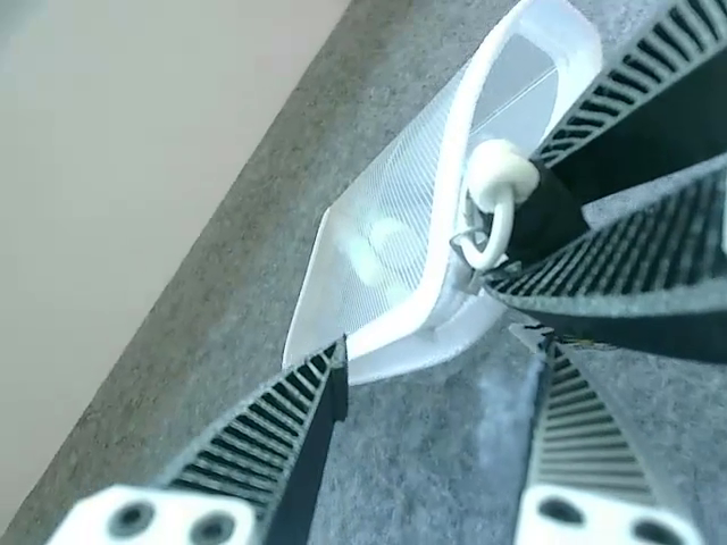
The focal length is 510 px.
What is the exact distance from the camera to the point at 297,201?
430mm

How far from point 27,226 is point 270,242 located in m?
0.185

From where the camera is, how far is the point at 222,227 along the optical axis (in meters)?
0.478

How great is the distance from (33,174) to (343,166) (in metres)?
0.237

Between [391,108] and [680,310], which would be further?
[391,108]

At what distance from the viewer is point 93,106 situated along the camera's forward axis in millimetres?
409

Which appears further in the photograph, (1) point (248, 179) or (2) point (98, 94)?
(1) point (248, 179)

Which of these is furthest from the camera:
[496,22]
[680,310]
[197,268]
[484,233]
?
[197,268]

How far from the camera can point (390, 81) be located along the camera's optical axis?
17.26 inches

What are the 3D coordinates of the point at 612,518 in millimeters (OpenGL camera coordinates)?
(33, -33, -68)

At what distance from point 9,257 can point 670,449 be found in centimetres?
44.4

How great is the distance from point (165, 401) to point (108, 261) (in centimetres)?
13.6

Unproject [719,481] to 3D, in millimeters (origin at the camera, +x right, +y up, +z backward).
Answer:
(130, -77, -186)

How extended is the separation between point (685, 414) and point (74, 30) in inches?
18.05

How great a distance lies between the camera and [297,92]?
0.525 meters

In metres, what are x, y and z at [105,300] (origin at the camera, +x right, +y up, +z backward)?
(-0.227, -0.026, -0.452)

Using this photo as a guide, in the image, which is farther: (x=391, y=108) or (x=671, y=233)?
(x=391, y=108)

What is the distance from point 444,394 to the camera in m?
0.265

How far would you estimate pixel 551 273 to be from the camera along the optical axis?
99mm

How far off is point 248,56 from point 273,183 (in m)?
0.129

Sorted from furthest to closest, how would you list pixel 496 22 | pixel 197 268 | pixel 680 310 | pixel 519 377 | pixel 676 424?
pixel 197 268 > pixel 496 22 > pixel 519 377 > pixel 676 424 > pixel 680 310

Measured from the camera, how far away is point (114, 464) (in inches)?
15.71

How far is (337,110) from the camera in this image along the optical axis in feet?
1.521
